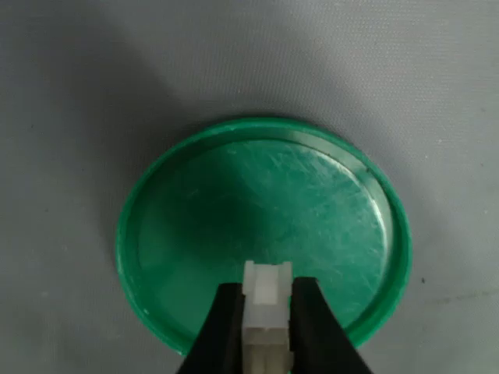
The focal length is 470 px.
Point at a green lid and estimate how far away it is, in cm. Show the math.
Location: (313, 209)
Endpoints: (116, 241), (408, 227)
Apparent size = √((408 − 116)² + (241 − 227)²) = 292 px
Physical size ≈ 8.6 cm
Distance from the camera = focal length × physical size ÷ apparent size = 470 × 8.6 ÷ 292 = 13.8 cm
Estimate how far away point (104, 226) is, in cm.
14.7
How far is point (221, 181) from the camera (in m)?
0.137
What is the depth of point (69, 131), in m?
0.135
